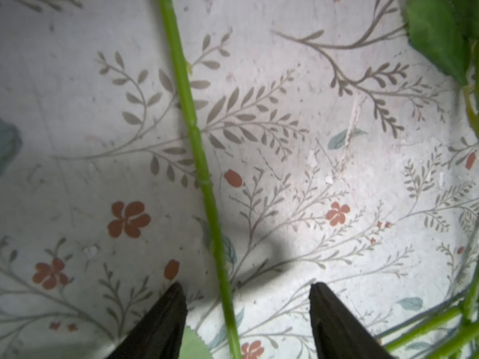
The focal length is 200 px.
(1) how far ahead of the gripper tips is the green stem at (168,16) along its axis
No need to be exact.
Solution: 3 cm in the pointing direction.
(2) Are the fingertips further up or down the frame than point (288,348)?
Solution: The fingertips are further up in the frame.
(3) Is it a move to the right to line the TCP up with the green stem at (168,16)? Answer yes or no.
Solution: no
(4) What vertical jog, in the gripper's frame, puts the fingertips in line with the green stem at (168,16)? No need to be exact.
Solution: I'd say 10 cm up.
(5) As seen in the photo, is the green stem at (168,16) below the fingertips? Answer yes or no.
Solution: No.
